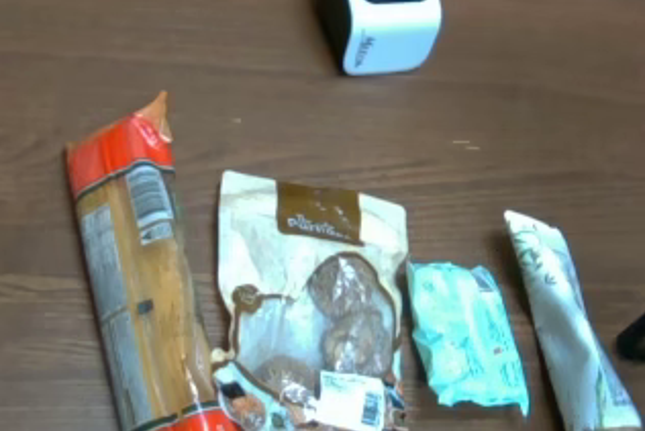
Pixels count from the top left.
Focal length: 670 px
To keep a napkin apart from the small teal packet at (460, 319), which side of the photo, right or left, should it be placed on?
Left.
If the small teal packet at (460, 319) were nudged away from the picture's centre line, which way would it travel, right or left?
Right.
